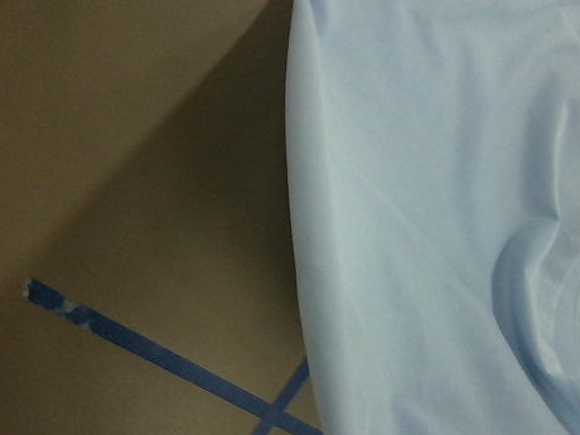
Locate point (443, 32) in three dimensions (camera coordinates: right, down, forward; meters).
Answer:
(0.089, -0.108, 0.342)

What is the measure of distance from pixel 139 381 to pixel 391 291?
15.7 centimetres

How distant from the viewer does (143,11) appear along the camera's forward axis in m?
0.27

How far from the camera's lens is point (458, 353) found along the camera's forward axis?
1.292ft

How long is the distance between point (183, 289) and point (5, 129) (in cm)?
11.2

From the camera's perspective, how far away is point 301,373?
345mm

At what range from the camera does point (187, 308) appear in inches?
12.18

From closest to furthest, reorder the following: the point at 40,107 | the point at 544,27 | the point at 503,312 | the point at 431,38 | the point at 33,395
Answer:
the point at 40,107
the point at 33,395
the point at 431,38
the point at 544,27
the point at 503,312

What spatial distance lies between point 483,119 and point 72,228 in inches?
9.83

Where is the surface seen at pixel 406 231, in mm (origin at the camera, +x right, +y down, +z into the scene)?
(72, 9, 359)

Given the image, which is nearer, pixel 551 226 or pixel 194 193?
pixel 194 193

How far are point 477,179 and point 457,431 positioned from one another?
0.17 m

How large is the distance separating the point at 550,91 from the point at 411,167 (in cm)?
11.9

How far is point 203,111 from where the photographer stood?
0.964ft

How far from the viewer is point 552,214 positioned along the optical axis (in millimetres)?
406

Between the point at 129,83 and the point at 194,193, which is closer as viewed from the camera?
the point at 129,83

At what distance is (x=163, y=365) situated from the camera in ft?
1.02

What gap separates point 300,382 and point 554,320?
0.680 ft

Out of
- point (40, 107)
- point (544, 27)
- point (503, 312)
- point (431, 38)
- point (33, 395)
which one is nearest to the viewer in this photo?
point (40, 107)

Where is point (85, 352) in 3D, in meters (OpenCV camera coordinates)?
(-0.101, 0.067, 0.292)

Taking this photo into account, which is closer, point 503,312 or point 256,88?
point 256,88

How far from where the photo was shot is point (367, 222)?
0.35 meters

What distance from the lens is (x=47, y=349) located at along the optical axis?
0.28 m
